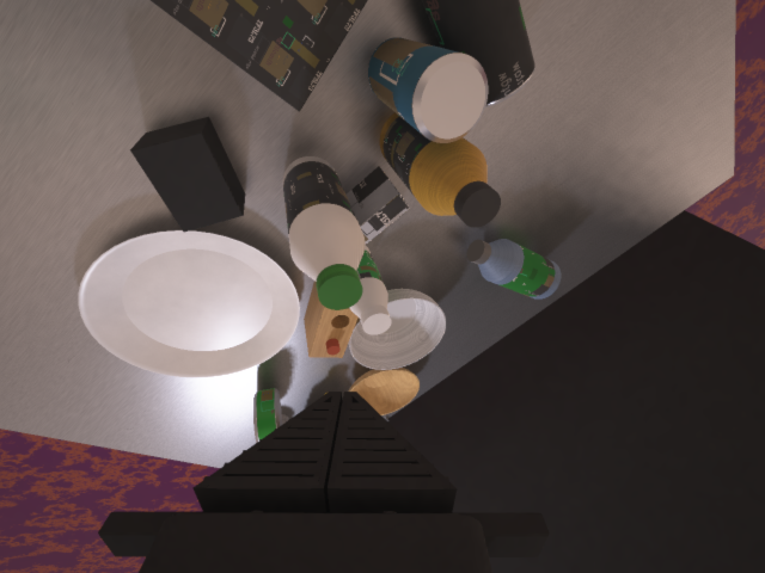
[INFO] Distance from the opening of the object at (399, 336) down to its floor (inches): 1.9
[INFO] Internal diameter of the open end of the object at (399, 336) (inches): 5.3
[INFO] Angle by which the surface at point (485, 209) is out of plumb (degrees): 90
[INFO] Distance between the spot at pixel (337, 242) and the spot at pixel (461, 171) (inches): 4.1
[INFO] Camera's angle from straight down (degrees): 42
